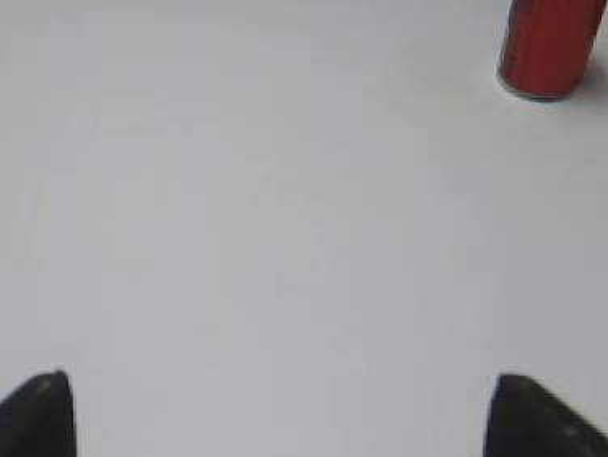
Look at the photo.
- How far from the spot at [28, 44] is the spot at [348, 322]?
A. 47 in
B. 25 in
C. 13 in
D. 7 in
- C.
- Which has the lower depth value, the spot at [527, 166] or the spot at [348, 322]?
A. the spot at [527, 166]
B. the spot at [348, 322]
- B.
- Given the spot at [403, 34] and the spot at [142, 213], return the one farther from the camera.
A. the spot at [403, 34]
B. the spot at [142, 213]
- A.
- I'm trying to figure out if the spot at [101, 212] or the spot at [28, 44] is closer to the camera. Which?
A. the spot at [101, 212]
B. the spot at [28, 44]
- A.
